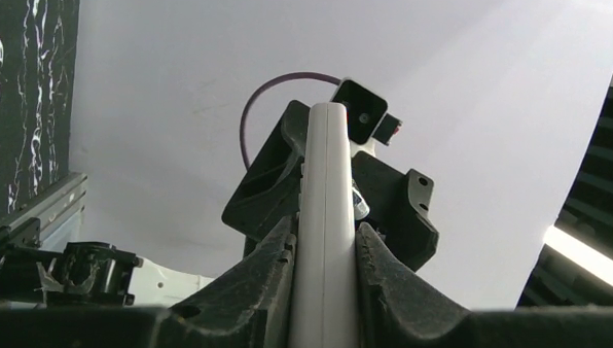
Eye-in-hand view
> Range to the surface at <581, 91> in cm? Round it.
It's roughly 84 cm from the lens.
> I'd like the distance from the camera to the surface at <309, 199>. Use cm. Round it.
Maybe 13 cm.
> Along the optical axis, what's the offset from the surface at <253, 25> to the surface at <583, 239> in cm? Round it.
Roughly 169 cm farther from the camera.
